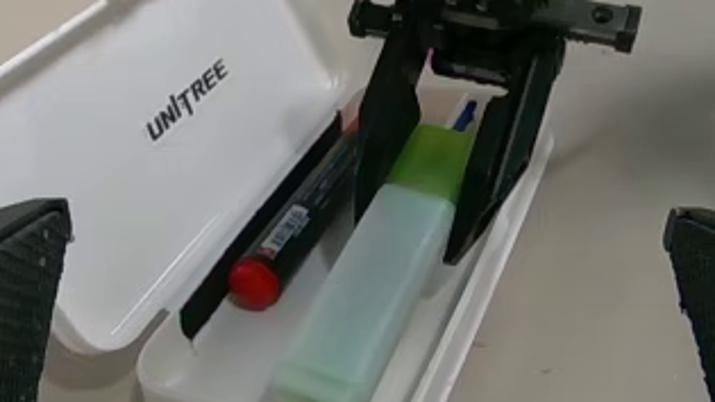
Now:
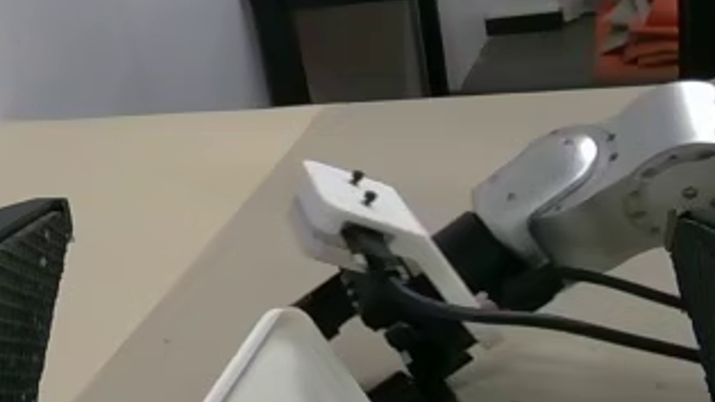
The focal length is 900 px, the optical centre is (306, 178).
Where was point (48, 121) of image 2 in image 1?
out of view
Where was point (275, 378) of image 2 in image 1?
out of view
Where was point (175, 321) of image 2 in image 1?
out of view
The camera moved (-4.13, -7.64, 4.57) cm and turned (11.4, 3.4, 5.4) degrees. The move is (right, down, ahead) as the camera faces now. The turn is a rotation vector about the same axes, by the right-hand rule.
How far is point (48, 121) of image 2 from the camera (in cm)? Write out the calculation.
In image 1: out of view, so can't triangulate
Depth ≈ 93.2 cm
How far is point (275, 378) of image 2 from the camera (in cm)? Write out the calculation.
In image 1: out of view, so can't triangulate
Depth ≈ 31.1 cm
